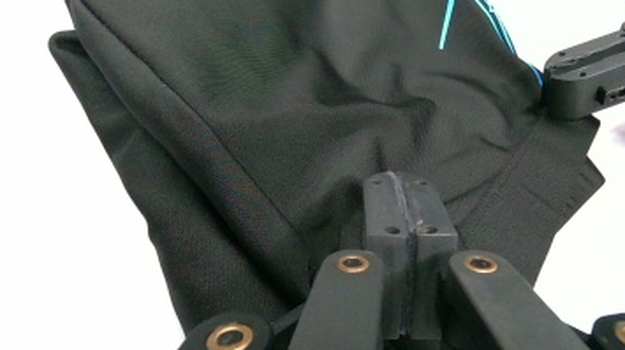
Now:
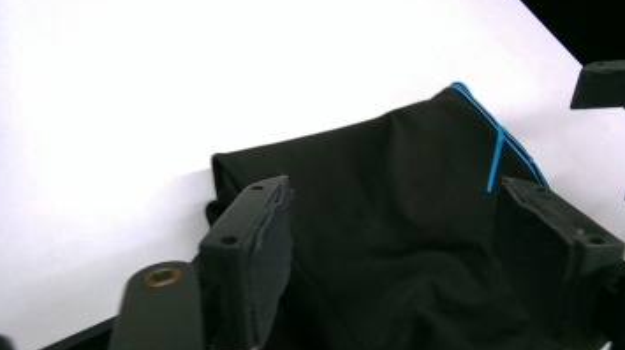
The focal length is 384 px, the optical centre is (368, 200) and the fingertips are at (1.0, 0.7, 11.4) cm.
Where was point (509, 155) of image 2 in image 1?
[465, 4]
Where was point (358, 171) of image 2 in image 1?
[279, 12]
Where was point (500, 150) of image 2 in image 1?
out of view
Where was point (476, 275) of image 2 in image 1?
[424, 138]
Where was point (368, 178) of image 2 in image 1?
[293, 21]
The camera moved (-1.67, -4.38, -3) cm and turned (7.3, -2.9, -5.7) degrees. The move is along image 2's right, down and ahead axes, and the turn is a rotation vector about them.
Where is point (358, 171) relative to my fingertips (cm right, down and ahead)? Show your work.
In image 1: (279, 12)
Lens distortion: small
With the camera's turn undone = (279, 12) rotated by (-7.3, 2.9, 5.7) degrees = (319, 64)
Disparity in y = 64 - 171 = -107 px
Pixels from centre = 64 - 200 = -136 px
Depth = (focal length × move down - pixels from centre × move ahead) / disparity = (384 × (-4.38) - (-136) × (-3)) / (-107) = (-1681.92 - 408) / (-107) = -2089.92 / (-107) = 19.5 cm
Right of the camera = (x - centre x) × depth / focal length = (358 - 368) × 19.5 / 384 = -0.5 cm
Down from the camera = (y - centre y) × depth / focal length = (171 - 200) × 19.5 / 384 = -1.5 cm
From the fingertips = (right, down, depth) - fingertips = (-0.5, -1.5, 19.5) - (1.0, 0.7, 11.4) = (-1.5, -2.2, 8.1) cm
Between the fingers? no
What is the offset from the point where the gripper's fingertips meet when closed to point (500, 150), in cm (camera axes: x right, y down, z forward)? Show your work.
In image 1: out of view, so can't triangulate
Estimated depth ≈ 23.3 cm
Right of the camera = (x - centre x) × depth / focal length = (500 - 368) × 23.3 / 384 = 8.0 cm
Down from the camera = (y - centre y) × depth / focal length = (150 - 200) × 23.3 / 384 = -3.0 cm
From the fingertips = (right, down, depth) - fingertips = (8.0, -3.0, 23.3) - (1.0, 0.7, 11.4) = (7.0, -3.7, 11.9) cm
Between the fingers? no
